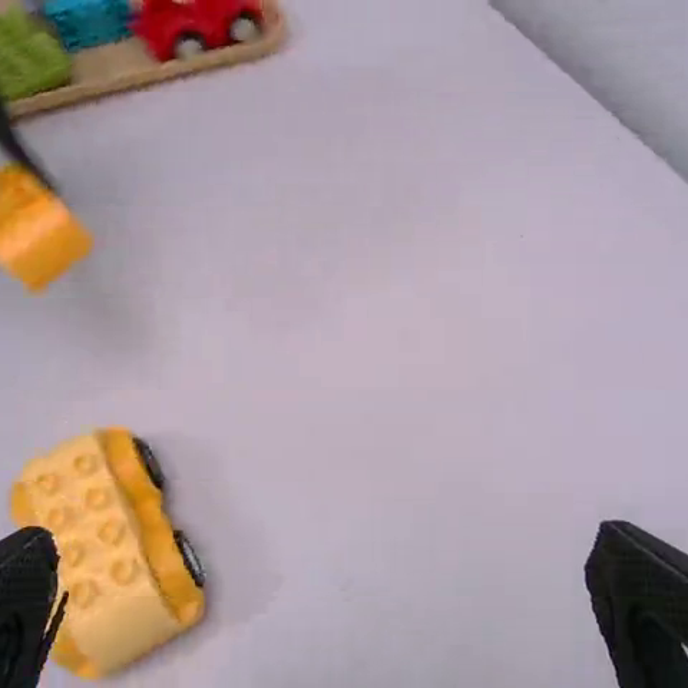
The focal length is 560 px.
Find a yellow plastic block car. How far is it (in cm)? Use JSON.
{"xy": [131, 572], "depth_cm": 20.8}
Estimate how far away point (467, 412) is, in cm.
28.4
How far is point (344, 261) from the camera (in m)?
0.34
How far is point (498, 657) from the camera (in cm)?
22.7
